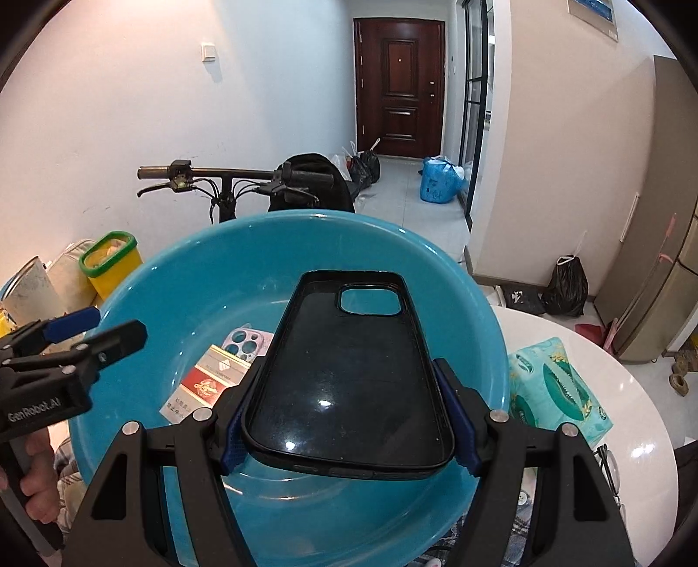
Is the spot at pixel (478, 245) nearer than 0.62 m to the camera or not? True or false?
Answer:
false
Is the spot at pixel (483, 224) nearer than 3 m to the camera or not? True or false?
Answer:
true
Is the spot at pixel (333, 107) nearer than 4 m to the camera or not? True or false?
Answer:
true
